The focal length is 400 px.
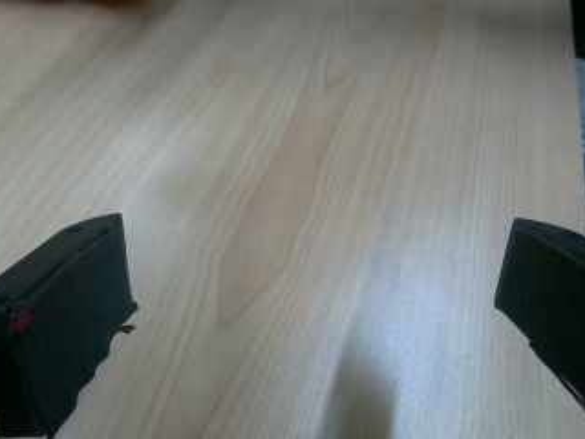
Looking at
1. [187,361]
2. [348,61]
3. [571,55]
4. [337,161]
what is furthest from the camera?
[571,55]

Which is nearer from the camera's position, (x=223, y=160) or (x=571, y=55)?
(x=223, y=160)

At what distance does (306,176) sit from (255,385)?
8.4 cm

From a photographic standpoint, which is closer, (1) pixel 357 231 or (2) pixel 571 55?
(1) pixel 357 231

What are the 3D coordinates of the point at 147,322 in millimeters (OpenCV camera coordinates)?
(-47, 33, 125)

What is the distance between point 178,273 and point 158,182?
0.134ft

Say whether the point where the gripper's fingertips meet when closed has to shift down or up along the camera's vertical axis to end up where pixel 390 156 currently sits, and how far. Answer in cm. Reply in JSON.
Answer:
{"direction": "up", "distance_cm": 3.5}

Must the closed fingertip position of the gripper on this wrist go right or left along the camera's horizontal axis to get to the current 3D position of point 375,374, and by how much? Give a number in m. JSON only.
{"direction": "right", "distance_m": 0.021}

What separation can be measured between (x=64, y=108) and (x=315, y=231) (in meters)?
0.122

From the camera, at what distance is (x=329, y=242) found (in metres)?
0.151

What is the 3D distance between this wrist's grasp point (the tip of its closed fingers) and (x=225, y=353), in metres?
0.046

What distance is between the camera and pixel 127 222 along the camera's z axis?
5.65 inches

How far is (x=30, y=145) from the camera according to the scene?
15.5 cm

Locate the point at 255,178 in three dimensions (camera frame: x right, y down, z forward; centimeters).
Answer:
(-1.5, -1.7, 16.2)

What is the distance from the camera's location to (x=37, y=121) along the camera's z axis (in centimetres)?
16.3

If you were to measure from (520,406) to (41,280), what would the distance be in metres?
0.140

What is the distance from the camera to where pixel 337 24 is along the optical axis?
0.746ft

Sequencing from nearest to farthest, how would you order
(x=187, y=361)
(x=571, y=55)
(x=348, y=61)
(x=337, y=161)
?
1. (x=187, y=361)
2. (x=337, y=161)
3. (x=348, y=61)
4. (x=571, y=55)

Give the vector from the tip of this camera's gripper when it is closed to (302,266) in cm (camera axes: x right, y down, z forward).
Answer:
(-0.2, 1.0, 3.1)

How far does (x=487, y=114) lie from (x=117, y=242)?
191 mm

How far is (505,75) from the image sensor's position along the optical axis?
0.731ft

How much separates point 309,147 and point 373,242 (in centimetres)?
5.2

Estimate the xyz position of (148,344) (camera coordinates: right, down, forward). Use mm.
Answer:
(-45, 39, 122)

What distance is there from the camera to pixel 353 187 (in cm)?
16.6

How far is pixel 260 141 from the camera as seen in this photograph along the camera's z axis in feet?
0.568

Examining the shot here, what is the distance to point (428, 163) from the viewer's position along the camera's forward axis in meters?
0.179

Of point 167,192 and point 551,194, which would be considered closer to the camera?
point 167,192
